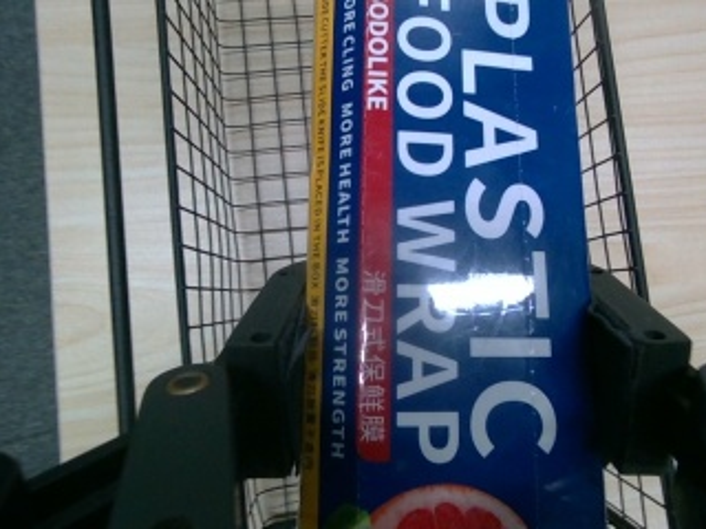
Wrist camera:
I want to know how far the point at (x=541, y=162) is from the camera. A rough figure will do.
About 86 millimetres.
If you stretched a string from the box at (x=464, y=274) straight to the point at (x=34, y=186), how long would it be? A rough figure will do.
About 1030 millimetres.
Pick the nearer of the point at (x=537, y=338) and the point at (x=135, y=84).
The point at (x=537, y=338).
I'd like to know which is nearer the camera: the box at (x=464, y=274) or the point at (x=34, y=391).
The box at (x=464, y=274).
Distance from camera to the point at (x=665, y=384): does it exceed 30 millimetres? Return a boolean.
True
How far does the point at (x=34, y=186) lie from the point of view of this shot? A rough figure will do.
About 910 millimetres.
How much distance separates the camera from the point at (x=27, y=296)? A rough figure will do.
About 901 millimetres.
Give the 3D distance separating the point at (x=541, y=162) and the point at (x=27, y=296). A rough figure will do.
About 1025 millimetres.
